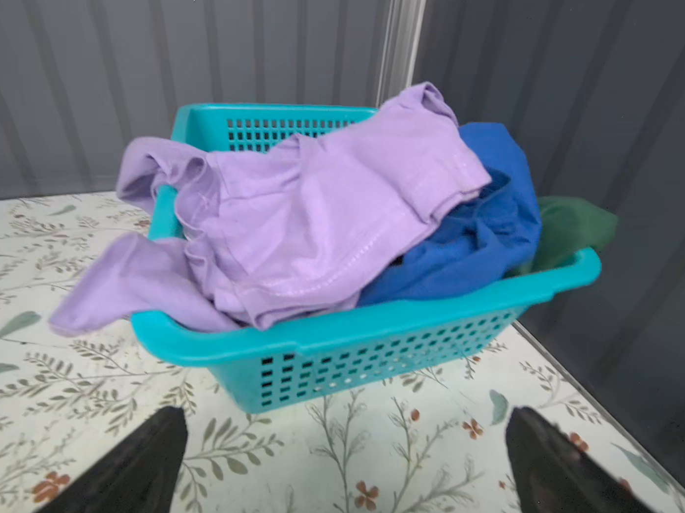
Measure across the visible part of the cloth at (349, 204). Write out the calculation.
True size ≈ 19.2 cm
Edge pixels: (104, 253), (490, 177)
Size in pixels = √((490 - 104)² + (253 - 177)²) = 393 px
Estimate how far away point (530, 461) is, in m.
0.087
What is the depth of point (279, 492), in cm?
18.3
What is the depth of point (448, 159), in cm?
17.6
